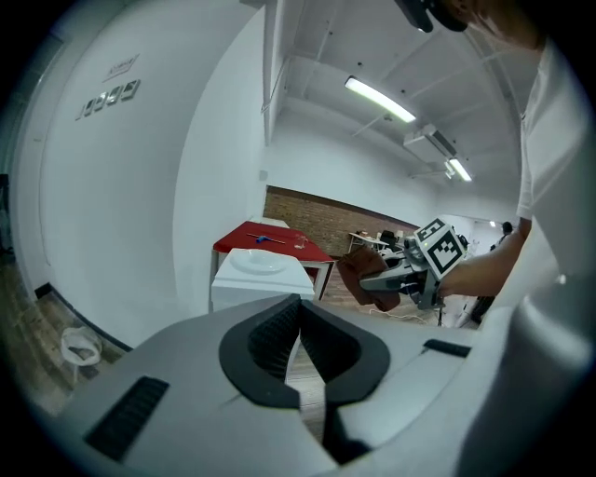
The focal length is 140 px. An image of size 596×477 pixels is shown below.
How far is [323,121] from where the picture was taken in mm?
2582

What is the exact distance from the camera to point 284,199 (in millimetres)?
2910

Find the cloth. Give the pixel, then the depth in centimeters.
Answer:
[351,271], 25.5 centimeters

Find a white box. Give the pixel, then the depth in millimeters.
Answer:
(250, 279), 352 millimeters

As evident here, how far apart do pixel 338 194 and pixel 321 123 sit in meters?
1.632

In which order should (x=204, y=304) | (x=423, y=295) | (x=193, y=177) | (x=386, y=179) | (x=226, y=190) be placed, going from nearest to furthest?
(x=423, y=295) → (x=193, y=177) → (x=204, y=304) → (x=226, y=190) → (x=386, y=179)

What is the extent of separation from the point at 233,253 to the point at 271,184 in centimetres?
249.6

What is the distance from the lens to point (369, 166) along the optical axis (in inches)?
117.46

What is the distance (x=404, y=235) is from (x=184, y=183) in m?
4.911

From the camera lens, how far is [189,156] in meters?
0.359

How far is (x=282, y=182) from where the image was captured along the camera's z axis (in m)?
2.726

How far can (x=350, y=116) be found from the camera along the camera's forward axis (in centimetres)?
223.9

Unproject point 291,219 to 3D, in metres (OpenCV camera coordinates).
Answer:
(-0.160, -0.323, 3.020)

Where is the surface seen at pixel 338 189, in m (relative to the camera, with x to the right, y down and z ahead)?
(0.885, -0.990, 2.973)

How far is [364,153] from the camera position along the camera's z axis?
2.898 m

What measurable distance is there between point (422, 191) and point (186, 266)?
5.448 m

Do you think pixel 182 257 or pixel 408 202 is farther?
pixel 408 202

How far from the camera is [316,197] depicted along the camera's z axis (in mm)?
3011

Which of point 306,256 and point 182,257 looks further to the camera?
point 306,256
